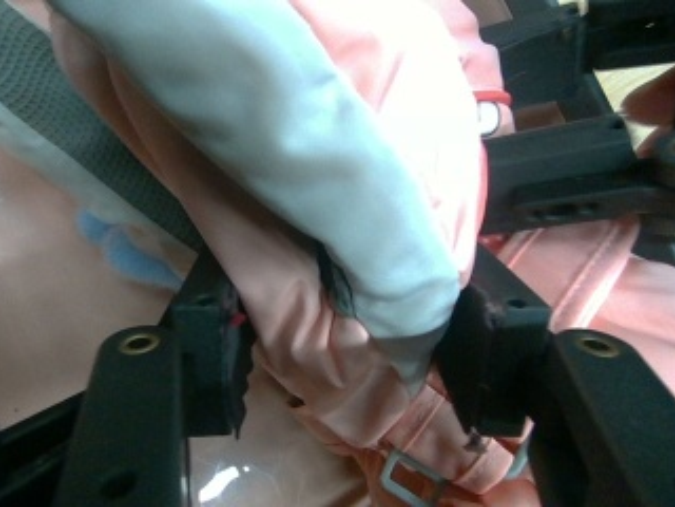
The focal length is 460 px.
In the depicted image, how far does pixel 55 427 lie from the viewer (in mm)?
62

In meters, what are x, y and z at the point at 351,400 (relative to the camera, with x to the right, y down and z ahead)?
(0.003, 0.033, 0.105)

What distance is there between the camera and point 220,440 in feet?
0.50

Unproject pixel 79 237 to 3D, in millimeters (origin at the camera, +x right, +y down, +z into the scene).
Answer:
(-84, -5, 142)

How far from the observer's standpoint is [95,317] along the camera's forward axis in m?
0.14

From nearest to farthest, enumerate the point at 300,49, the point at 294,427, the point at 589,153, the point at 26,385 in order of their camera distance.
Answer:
the point at 300,49 < the point at 589,153 < the point at 26,385 < the point at 294,427

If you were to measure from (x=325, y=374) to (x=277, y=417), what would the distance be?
7.3 centimetres

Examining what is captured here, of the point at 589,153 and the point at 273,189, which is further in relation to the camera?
the point at 589,153

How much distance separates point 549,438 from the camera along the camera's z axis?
0.07 m

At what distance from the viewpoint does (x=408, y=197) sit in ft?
0.26

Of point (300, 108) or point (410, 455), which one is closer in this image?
point (300, 108)

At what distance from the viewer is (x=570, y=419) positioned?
2.49 inches

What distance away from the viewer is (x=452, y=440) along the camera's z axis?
0.367 ft

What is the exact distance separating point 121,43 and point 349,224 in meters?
0.04

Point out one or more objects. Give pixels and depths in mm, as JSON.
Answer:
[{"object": "glove", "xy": [313, 317], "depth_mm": 94}]

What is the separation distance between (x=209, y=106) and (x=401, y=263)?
43 mm

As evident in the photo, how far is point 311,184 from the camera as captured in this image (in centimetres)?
7.5

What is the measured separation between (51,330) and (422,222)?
0.12m
